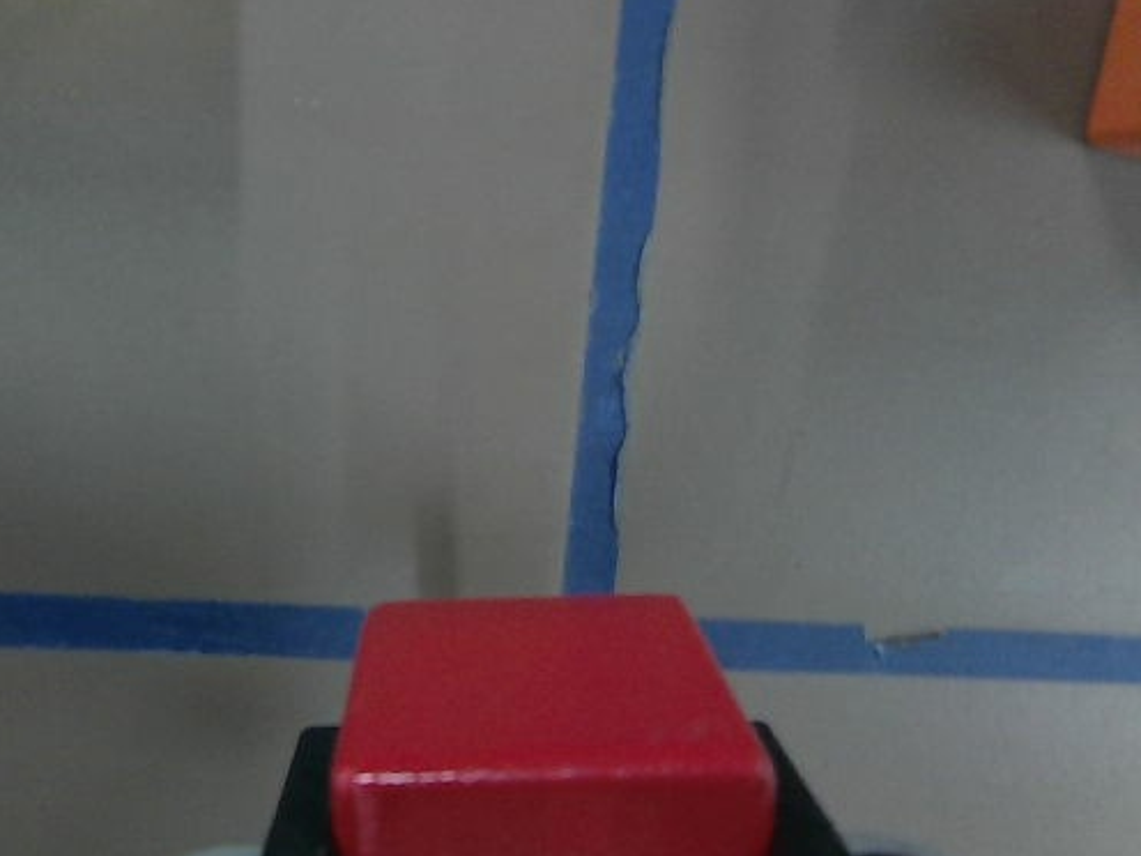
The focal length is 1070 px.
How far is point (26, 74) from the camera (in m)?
0.17
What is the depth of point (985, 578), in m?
0.20
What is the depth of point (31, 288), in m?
0.18
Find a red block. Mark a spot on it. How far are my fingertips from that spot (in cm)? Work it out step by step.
Where the fingertips would meet: at (530, 782), depth ~ 16.0 cm
Red block: at (557, 774), depth ~ 12.0 cm
Forward = object depth - fingertip depth = 12.0 - 16.0 = -4.0 cm
Right of the fingertips ~ 0.0 cm
Down from the fingertips ~ -1.6 cm
Total distance = sqrt(forward**2 + right**2 + down**2) = sqrt((-4.0)**2 + 0.0**2 + (-1.6)**2) = 4.3 cm
